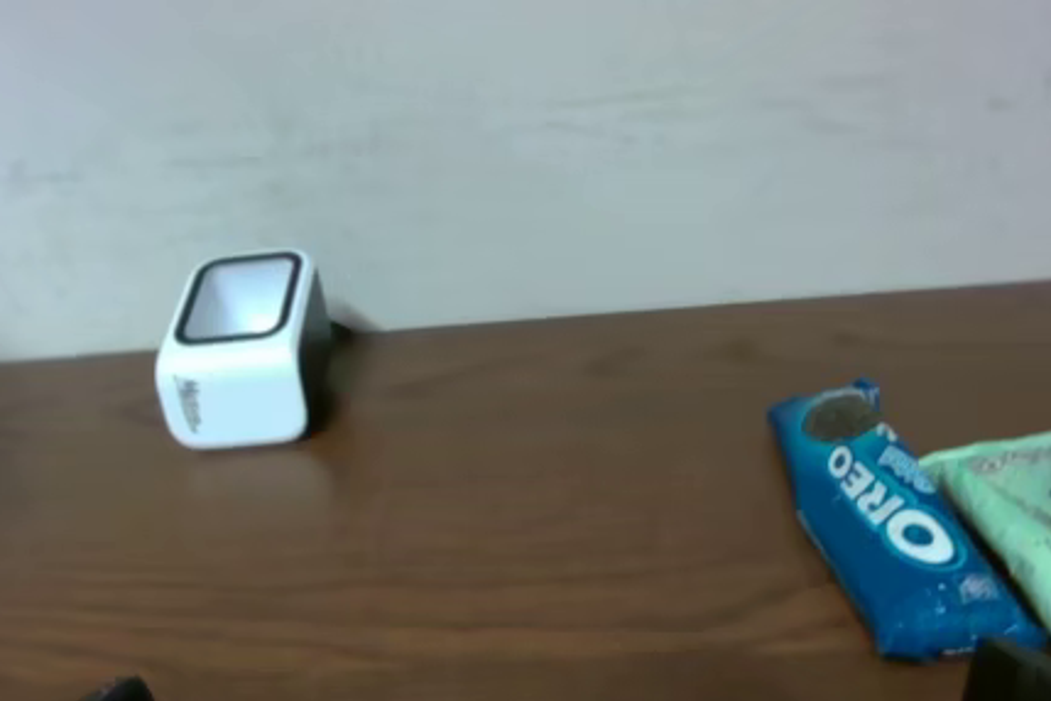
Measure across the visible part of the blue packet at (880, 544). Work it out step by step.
Actual size ≈ 5.3 cm
Edges: (836, 575), (943, 502)
Apparent size = √((943 − 836)² + (575 − 502)²) = 130 px
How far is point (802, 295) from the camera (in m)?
0.60
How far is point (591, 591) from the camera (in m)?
0.35
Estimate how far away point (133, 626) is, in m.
0.36
